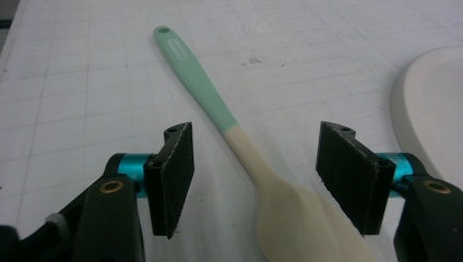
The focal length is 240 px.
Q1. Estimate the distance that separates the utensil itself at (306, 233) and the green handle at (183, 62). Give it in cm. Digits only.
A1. 12.4

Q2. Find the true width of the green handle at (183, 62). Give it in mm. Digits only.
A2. 15

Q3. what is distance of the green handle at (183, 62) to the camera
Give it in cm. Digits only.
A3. 15.8

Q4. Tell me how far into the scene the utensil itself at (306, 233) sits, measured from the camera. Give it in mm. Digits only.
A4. 86

